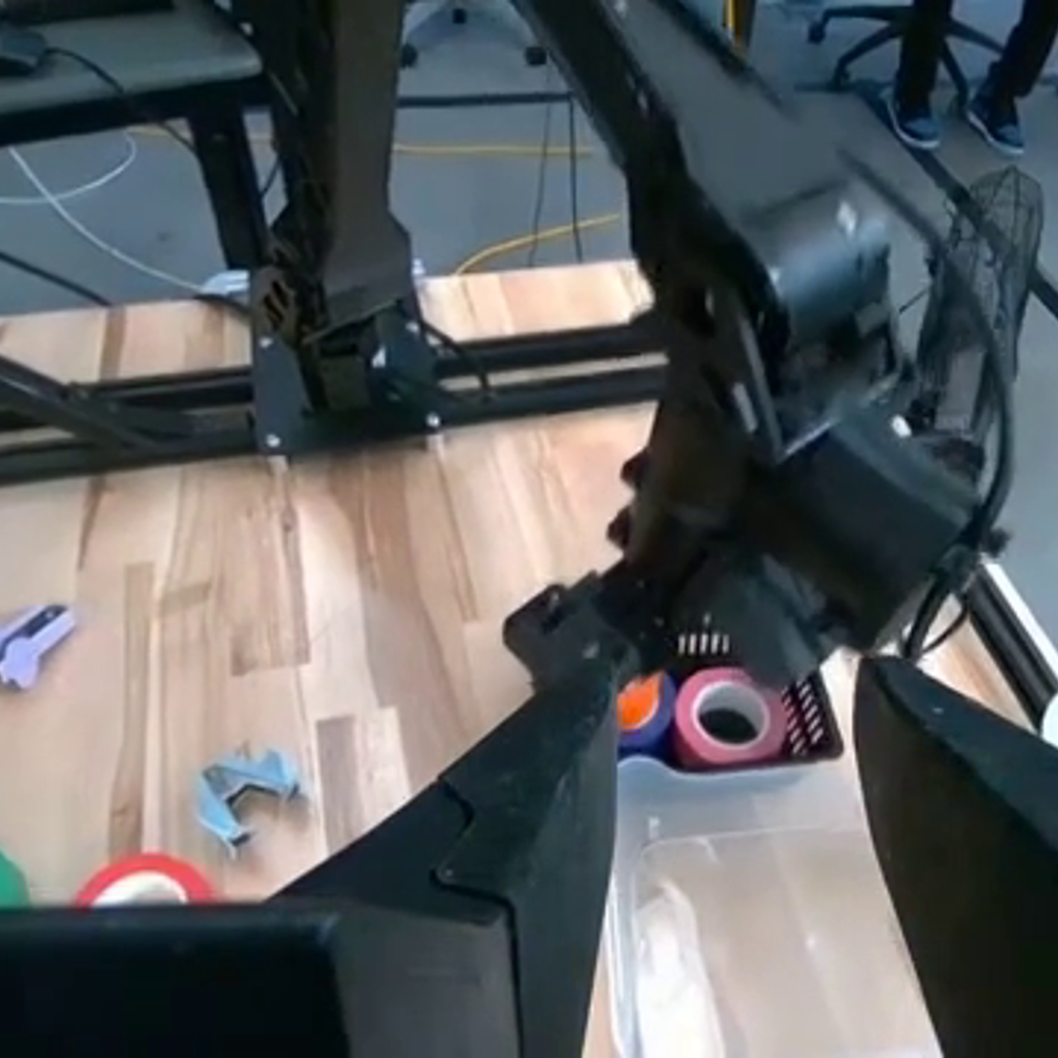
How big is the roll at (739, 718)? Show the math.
True size ≈ 6.2 cm
Opposite edges: (674, 718), (786, 718)
Size in the image = 786 − 674 = 112 px
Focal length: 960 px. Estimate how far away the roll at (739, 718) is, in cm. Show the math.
Distance = focal length × true size ÷ size in the image = 960 × 6.2 ÷ 112 = 53.1 cm
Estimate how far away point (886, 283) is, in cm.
33.1
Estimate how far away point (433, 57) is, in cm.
287.9
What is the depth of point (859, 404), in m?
0.336
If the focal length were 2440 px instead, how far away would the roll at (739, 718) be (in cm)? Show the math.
Distance = focal length × true size ÷ size in the image = 2440 × 6.2 ÷ 112 = 135.1 cm
